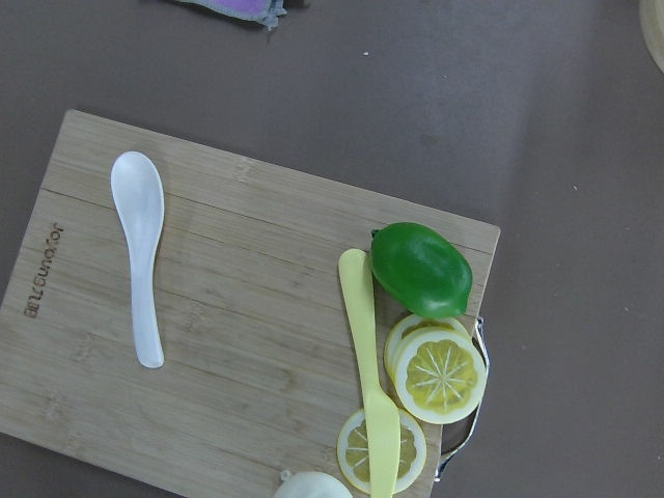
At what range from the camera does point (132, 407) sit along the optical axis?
1.101ft

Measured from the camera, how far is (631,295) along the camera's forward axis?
13.15 inches

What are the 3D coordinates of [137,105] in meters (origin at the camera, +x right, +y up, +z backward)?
(-0.151, 0.109, -0.369)

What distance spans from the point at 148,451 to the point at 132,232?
0.152m

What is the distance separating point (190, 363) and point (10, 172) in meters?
0.208

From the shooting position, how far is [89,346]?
341 mm

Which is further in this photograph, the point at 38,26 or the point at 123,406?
the point at 38,26

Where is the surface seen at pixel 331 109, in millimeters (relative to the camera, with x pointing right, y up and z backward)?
(-1, 103, -359)

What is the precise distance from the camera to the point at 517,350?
33.6 centimetres

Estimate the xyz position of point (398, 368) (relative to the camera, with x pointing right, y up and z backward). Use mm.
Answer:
(42, -79, -310)

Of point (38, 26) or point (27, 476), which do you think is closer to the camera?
point (27, 476)

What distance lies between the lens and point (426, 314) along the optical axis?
11.66 inches

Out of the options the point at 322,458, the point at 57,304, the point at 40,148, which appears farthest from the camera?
the point at 40,148

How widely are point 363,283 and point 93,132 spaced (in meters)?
0.228

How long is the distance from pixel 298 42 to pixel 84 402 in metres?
0.306

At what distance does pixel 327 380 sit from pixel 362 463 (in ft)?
0.190

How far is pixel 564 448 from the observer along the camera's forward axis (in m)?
0.329

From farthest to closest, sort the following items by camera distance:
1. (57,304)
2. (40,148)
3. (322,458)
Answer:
(40,148) > (57,304) > (322,458)

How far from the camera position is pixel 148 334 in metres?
0.324

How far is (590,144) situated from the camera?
13.56 inches

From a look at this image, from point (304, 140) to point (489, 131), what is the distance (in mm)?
135

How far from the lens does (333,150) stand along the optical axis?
0.356m
